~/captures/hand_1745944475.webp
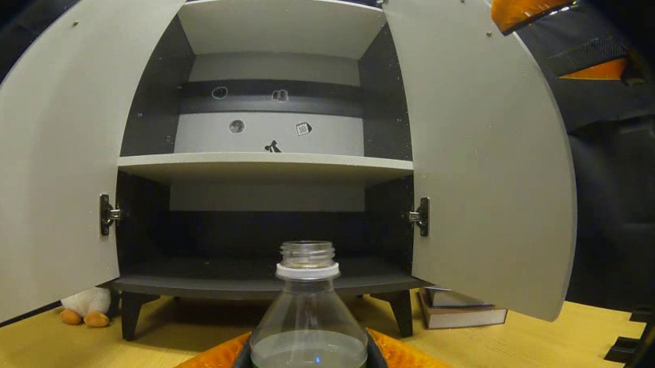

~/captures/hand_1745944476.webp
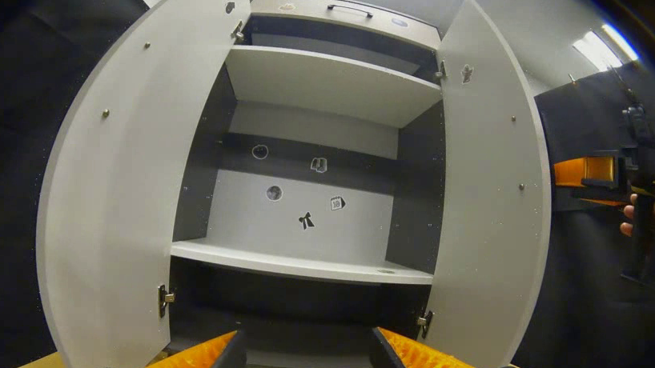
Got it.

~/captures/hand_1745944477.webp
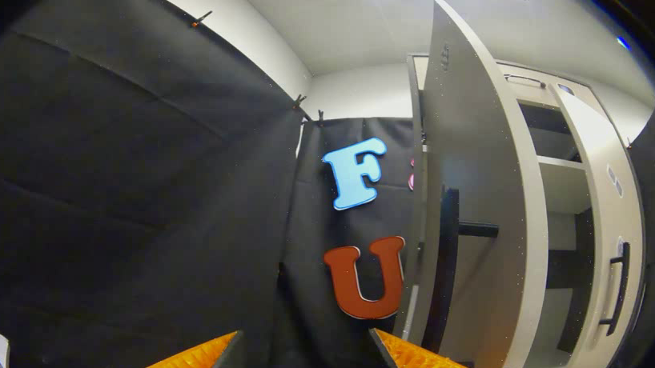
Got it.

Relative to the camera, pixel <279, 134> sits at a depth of 1127mm.
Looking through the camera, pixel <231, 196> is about 822mm away.
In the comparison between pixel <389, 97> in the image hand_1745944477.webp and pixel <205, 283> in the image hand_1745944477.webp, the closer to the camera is pixel <205, 283> in the image hand_1745944477.webp.
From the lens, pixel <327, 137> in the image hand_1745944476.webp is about 720mm away.
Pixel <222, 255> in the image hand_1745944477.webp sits 737mm from the camera.
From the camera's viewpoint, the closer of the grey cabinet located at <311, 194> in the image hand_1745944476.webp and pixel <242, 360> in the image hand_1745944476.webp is pixel <242, 360> in the image hand_1745944476.webp.
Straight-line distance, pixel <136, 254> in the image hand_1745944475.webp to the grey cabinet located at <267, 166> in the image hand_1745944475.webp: 295mm.
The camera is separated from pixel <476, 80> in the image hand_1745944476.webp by 393mm.
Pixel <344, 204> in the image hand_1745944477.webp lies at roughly 1066mm from the camera.
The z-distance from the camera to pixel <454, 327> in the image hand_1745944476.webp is 310mm.
